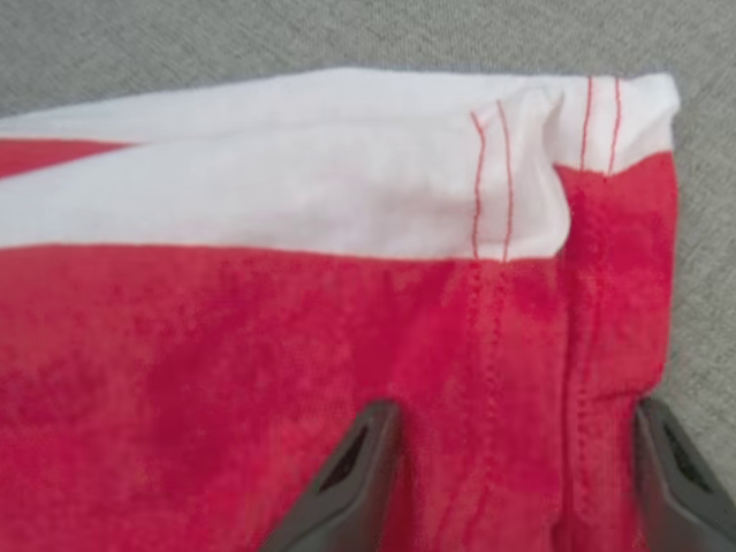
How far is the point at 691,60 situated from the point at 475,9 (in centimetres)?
5.1

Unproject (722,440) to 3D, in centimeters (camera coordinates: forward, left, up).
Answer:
(7.5, -5.3, -2.4)

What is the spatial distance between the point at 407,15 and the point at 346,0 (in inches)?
0.73

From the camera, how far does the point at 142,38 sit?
174mm

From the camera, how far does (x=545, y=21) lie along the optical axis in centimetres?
13.2

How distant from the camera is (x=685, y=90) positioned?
11.0cm

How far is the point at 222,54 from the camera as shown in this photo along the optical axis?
0.16 m

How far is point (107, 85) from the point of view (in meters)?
0.17

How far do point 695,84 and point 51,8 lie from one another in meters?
0.18

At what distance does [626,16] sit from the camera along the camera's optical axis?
4.95 inches

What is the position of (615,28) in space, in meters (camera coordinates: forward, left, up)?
(0.125, -0.054, 0.055)

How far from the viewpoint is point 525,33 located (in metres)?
0.13

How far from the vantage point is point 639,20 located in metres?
0.12

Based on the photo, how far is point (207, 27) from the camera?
0.17 meters

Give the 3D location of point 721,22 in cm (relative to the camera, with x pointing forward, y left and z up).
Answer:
(11.7, -7.5, 5.5)
